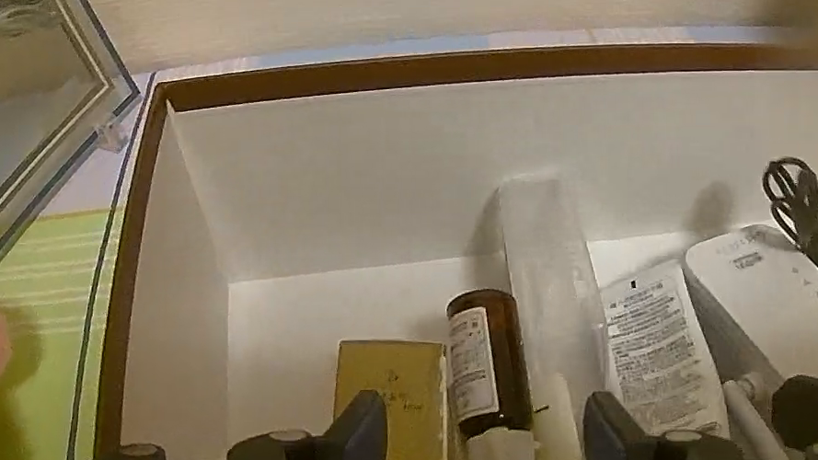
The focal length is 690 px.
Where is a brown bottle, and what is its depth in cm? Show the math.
Position in the image: (486, 353)
Opposite edges: (449, 367), (524, 357)
Apparent size = sqrt((524 - 449)^2 + (367 - 357)^2) = 76 px
Actual size: about 2.4 cm
Depth = focal length * actual size / apparent size = 690 * 2.4 / 76 = 21.8 cm
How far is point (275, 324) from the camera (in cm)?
29.1
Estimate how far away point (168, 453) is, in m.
0.179
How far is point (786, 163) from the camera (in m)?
0.283
